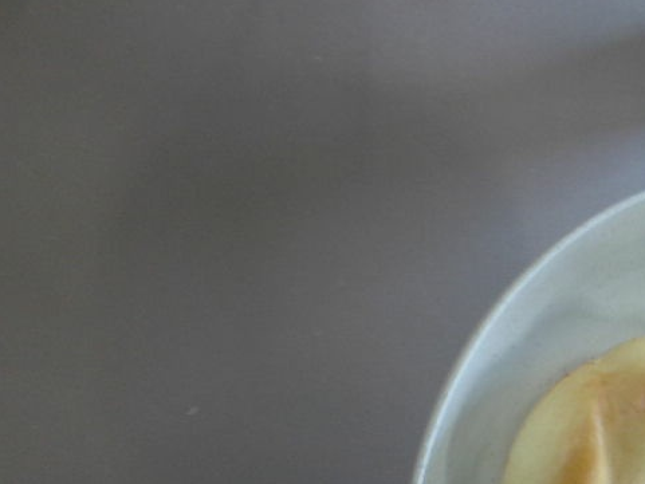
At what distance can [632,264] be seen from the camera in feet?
0.583

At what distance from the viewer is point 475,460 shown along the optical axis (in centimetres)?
16.4

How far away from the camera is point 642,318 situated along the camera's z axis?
18.0 cm

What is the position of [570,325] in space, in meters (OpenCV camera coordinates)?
(0.071, 0.024, 0.174)

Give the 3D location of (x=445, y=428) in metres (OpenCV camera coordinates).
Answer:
(0.032, 0.049, 0.161)

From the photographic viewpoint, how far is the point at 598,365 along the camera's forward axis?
0.534 ft

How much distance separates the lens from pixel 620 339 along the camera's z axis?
17.8 centimetres

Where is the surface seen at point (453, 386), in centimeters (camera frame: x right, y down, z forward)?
(3.5, 3.9, 16.4)

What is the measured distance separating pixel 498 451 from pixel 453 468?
0.014 m

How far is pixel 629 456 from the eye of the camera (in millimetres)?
151

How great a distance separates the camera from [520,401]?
168 millimetres

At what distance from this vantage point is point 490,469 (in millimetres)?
165

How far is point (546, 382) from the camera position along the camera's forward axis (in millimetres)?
171
